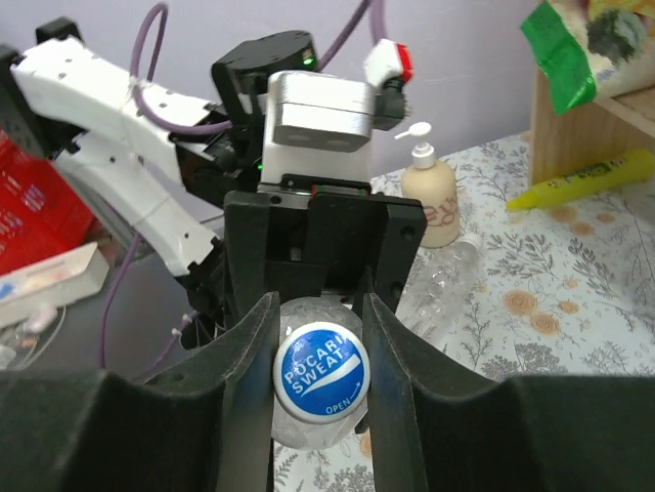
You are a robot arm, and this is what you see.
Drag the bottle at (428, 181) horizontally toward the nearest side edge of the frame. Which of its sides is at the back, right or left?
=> Left.
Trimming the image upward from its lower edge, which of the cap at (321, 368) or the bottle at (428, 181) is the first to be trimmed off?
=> The cap.
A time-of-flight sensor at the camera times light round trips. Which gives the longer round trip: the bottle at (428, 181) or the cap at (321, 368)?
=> The bottle.
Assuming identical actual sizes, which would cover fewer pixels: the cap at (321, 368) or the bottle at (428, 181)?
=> The bottle.
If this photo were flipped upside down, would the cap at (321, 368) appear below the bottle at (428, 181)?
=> No.
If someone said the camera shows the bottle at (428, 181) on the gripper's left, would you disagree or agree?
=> Disagree.
